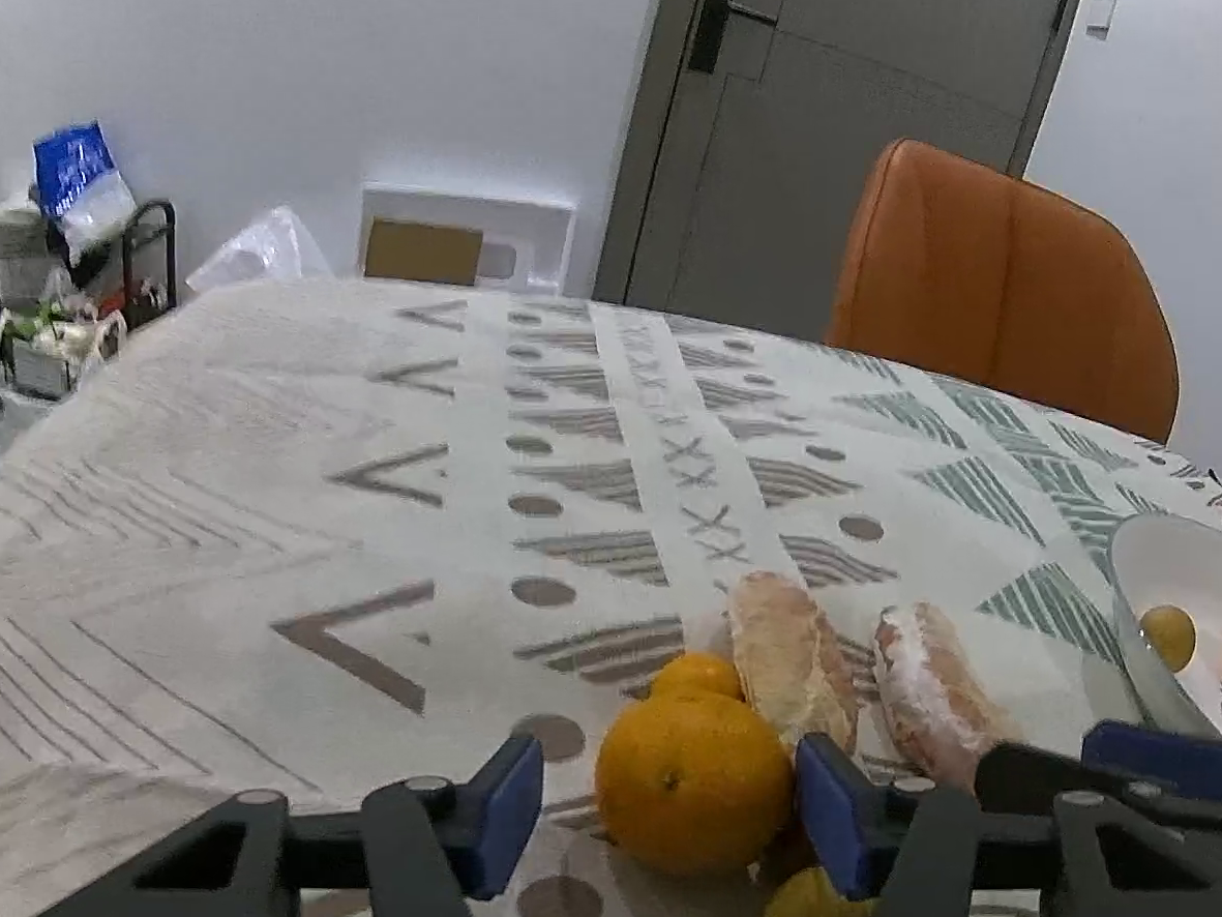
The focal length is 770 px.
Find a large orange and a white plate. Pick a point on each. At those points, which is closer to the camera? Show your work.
Large orange: pixel (690, 771), depth ~ 14.7 cm
White plate: pixel (1167, 561), depth ~ 29.4 cm
Comparison: 14.7 < 29.4
Closer to the camera: large orange
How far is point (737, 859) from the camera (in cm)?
15.1
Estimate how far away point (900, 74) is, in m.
1.34
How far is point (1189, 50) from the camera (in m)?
0.92
